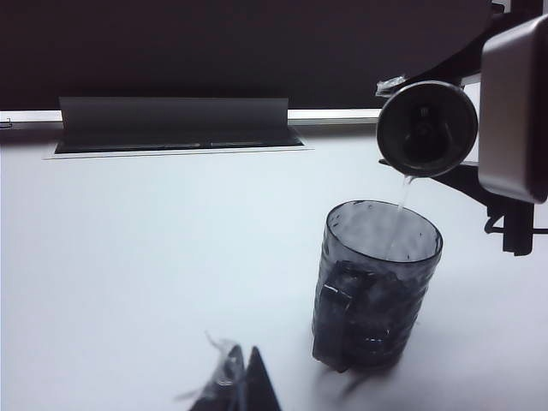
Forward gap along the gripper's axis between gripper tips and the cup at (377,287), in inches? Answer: 4.7 in
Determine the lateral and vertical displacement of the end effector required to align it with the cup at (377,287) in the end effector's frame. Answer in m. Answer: 0.066 m right; 0.078 m down
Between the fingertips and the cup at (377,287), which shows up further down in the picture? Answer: the fingertips
